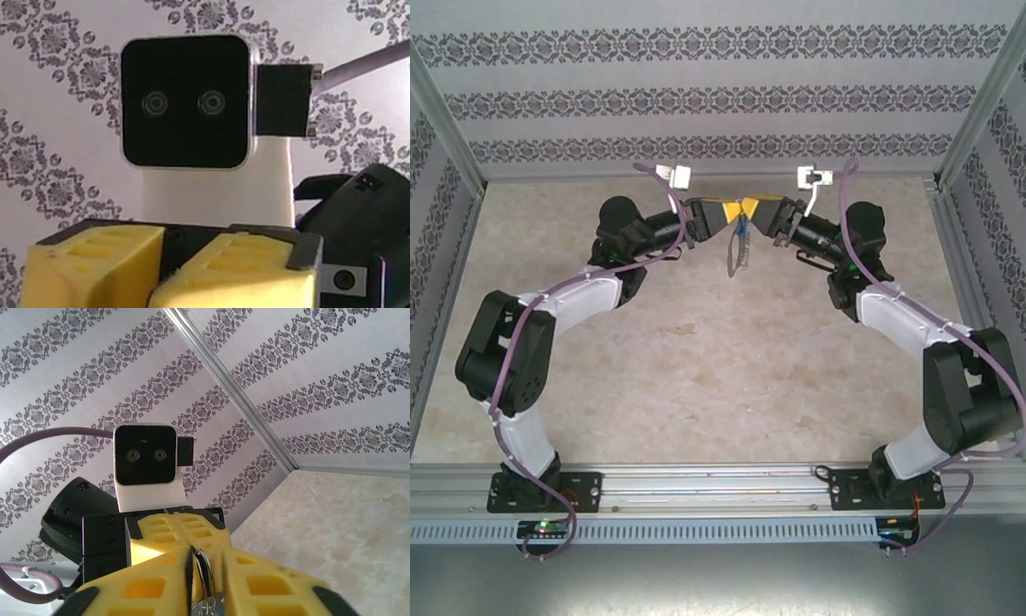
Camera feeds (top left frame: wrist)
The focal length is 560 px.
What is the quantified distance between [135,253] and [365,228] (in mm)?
139

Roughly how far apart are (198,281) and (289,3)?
0.595m

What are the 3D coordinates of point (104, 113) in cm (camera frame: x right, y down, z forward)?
(-11.7, -4.7, 64.9)

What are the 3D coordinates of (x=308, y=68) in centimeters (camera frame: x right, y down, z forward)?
(3.0, -2.6, 18.0)

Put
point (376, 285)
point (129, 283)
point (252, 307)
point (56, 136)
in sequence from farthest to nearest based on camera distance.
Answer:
point (56, 136)
point (376, 285)
point (129, 283)
point (252, 307)

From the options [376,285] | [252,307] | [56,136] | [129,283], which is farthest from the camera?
[56,136]

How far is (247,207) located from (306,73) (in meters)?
0.045

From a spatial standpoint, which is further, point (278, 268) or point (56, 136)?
point (56, 136)

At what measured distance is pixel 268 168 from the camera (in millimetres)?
183

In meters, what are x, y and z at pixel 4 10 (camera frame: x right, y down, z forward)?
(-0.229, -0.166, 0.627)

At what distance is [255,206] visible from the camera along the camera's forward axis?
7.24 inches

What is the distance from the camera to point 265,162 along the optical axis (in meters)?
0.183

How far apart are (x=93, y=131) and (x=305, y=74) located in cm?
49.6

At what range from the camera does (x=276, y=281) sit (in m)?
0.105

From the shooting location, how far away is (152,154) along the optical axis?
18.7 centimetres

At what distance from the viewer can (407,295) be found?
241 mm

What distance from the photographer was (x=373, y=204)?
0.246 metres

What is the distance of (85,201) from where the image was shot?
0.657 metres

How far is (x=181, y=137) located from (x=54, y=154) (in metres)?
0.493

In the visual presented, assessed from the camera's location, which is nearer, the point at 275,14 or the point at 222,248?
the point at 222,248

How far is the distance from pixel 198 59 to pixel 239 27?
0.487 metres

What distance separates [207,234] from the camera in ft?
0.558

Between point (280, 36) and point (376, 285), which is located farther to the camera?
point (280, 36)
